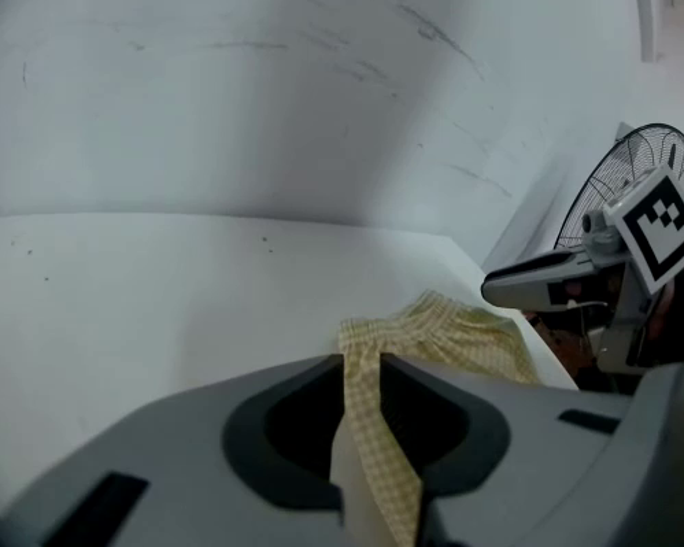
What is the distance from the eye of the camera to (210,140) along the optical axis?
17.3cm

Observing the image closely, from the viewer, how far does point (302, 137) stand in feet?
0.665

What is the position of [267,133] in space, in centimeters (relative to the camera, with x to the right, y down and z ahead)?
(-8.2, -14.7, 18.8)

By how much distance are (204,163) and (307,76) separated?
5.59 inches

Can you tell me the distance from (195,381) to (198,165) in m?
0.208

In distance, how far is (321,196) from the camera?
26.4cm

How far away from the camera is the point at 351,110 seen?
0.194 m

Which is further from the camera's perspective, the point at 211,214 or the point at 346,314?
the point at 211,214

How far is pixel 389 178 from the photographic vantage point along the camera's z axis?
275 millimetres

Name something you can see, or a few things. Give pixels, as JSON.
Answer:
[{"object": "cloth", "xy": [376, 442]}, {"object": "pants", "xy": [453, 332]}]

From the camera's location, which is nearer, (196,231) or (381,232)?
(196,231)

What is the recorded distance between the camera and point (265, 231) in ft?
0.804

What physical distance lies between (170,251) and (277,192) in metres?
0.137

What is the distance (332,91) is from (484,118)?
25.4 cm

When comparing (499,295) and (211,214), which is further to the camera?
(211,214)

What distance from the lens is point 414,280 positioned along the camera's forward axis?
0.261 metres

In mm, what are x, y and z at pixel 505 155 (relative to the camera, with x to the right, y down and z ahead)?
(324, -234, 302)

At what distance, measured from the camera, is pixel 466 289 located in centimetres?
28.2
